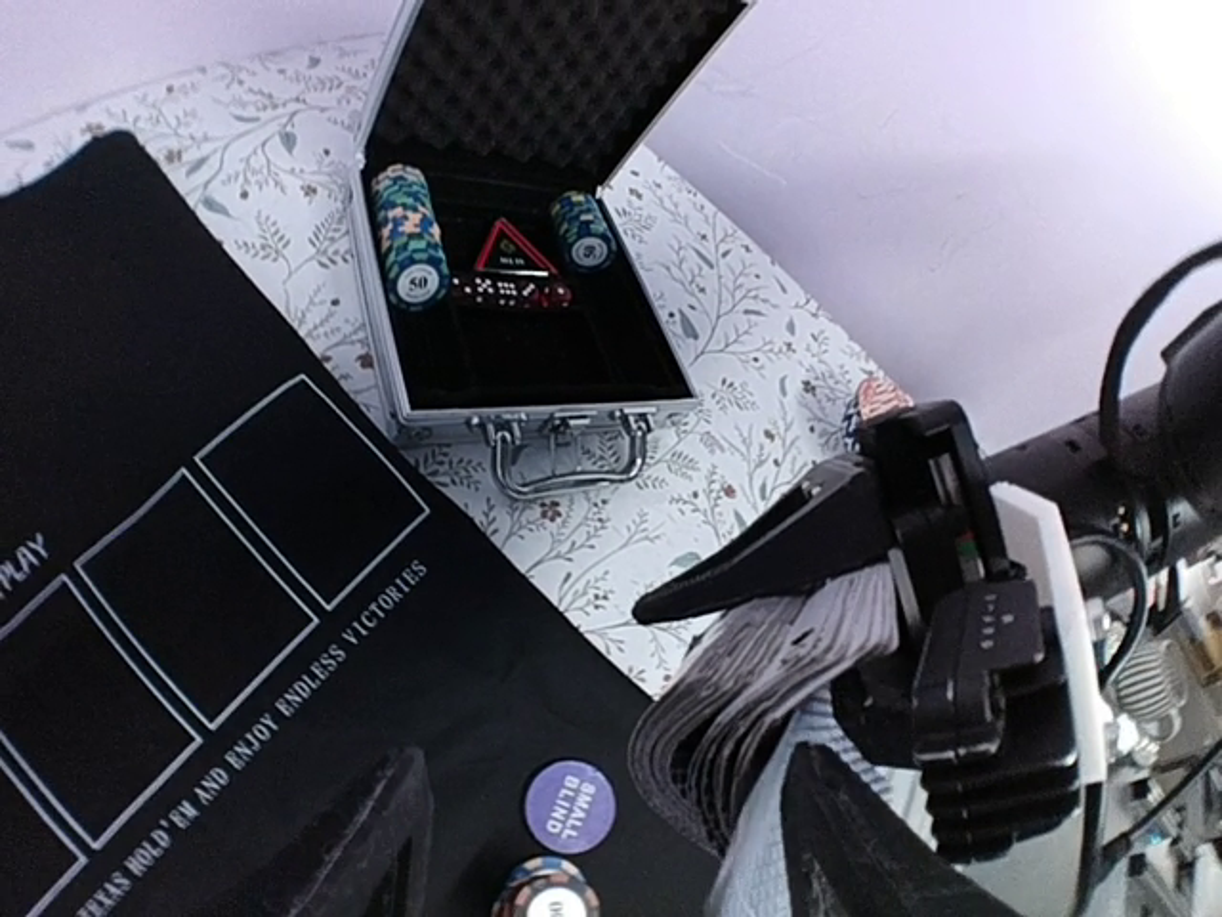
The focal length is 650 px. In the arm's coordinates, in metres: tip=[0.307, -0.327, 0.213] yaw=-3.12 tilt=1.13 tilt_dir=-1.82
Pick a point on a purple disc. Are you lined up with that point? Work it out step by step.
Purple disc: pixel (569, 797)
Where the gripper would land, going straight down: (377, 809)
Offset right in the picture ≈ 0.089 m
Offset up in the picture ≈ 0.015 m
Picture right, in the arm's axes = (cos(yaw), sin(yaw)) = (cos(-3.12), sin(-3.12)) = (-1.000, -0.022)
Picture up, in the arm's axes = (-sin(yaw), cos(yaw)) = (0.022, -1.000)
Move = offset right * picture right + offset up * picture up = 0.089 * (-1.000, -0.022) + 0.015 * (0.022, -1.000) = (-0.089, -0.017) m
New position = tip + move = (0.307, -0.327) + (-0.089, -0.017) = (0.218, -0.344) m
Distance to move = sqrt((-0.089)^2 + (-0.017)^2) = 0.091 m
Lined up (within 0.02 m)? 0.091 >= 0.02, so no
